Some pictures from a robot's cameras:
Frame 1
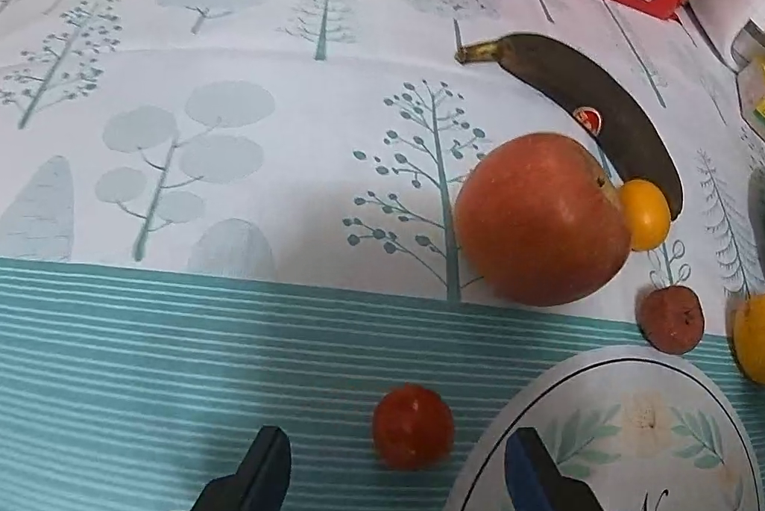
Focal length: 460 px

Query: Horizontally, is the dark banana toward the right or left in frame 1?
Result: Right
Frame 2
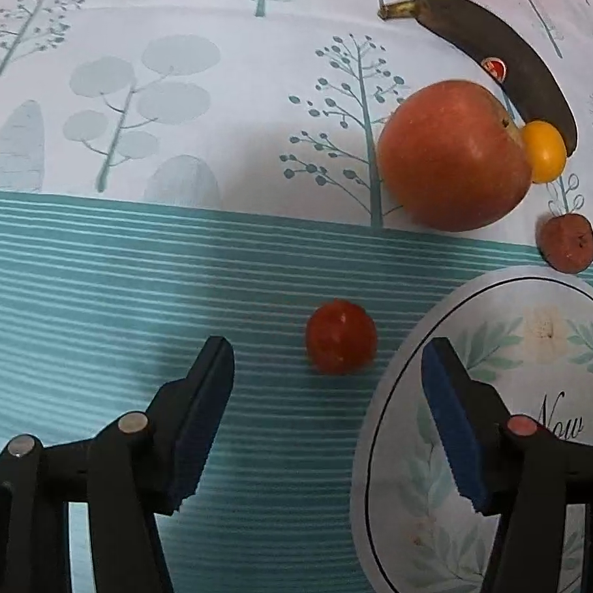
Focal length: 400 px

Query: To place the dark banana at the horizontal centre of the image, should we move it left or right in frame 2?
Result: Left
